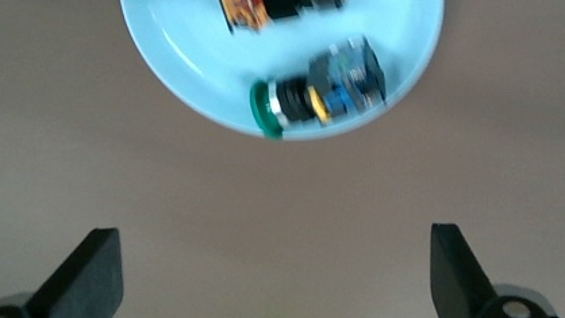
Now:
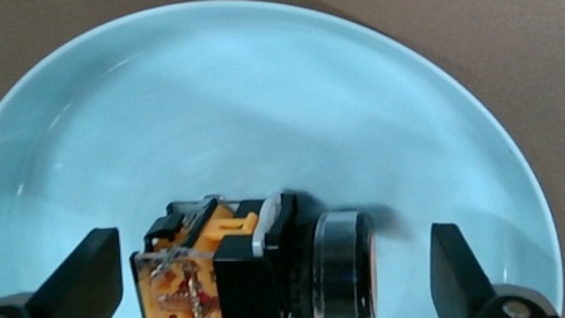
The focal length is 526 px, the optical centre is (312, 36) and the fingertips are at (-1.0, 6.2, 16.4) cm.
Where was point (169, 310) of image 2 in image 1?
[237, 9]
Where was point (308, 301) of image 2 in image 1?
out of view
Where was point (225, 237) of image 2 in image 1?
out of view
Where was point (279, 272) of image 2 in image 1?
out of view
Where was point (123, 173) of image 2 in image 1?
out of view
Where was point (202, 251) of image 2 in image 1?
out of view
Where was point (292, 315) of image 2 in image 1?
[301, 3]
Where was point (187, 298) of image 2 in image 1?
[245, 0]
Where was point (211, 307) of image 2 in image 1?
[258, 3]
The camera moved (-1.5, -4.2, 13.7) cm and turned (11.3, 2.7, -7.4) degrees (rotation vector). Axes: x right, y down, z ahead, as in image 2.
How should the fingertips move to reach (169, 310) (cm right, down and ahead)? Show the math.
Match in image 1: (237, 9)
Lens distortion: small
With the camera's turn undone = (237, 9) rotated by (-11.3, -2.7, 7.4) degrees = (208, 102)
Shift in y = 102 - 310 = -208 px
Pixels from centre = 102 - 36 = 66 px
Depth = (focal length * move down - pixels from centre * move ahead) / shift = (526 * (-4.2) - 66 * 13.7) / (-208) = (-2209.2 - 904.2) / (-208) = -3113.4 / (-208) = 15.0 cm
Right of the camera = (x - centre x) * depth / focal length = (169 - 312) * 15.0 / 526 = -4.1 cm
Down from the camera = (y - centre y) * depth / focal length = (310 - 36) * 15.0 / 526 = 7.8 cm
Offset = (right, down, depth) - fingertips = (-4.1, 7.8, 15.0) - (-1.0, 6.2, 16.4) = (-3.1, 1.6, -1.4) cm
Between the fingers? maybe
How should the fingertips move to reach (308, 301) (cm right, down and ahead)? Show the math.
Match in image 1: out of view, so can't triangulate
Estimated depth: about 14.6 cm
Right of the camera = (x - centre x) * depth / focal length = (308 - 312) * 14.6 / 526 = -0.1 cm
Down from the camera = (y - centre y) * depth / focal length = (301 - 36) * 14.6 / 526 = 7.4 cm
Offset = (right, down, depth) - fingertips = (-0.1, 7.4, 14.6) - (-1.0, 6.2, 16.4) = (0.9, 1.2, -1.8) cm
Between the fingers? maybe
